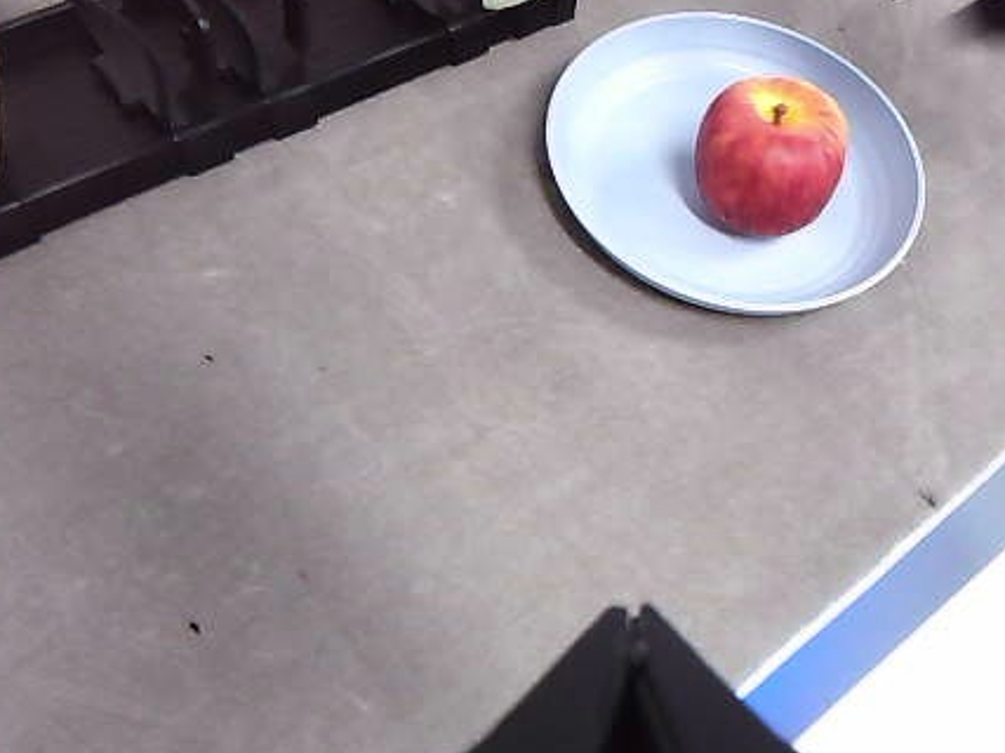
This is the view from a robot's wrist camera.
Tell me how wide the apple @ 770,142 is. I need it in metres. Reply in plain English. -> The physical width of the apple @ 770,142 comes out to 0.072 metres.
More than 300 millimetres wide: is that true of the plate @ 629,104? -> no
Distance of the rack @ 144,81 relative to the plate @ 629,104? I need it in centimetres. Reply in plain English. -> The Euclidean distance from the plate @ 629,104 to the rack @ 144,81 measures 23.7 centimetres.
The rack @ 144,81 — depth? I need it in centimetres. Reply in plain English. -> The camera is separated from the rack @ 144,81 by 50.6 centimetres.
